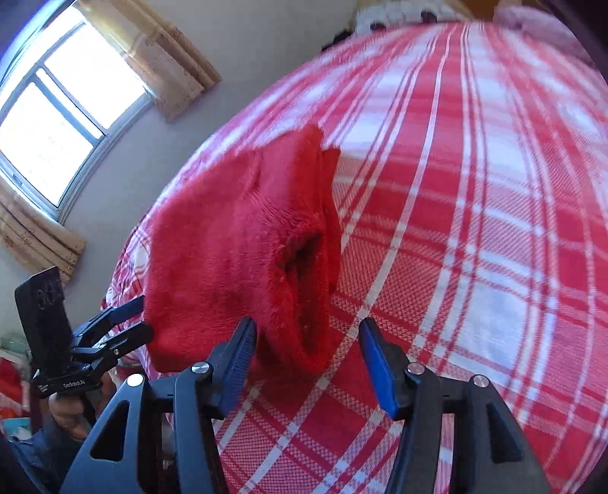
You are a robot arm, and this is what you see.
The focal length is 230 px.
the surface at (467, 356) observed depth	10cm
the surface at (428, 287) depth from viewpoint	13cm
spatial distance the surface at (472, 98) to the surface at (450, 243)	23cm
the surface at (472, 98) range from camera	18cm
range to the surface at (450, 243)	13cm
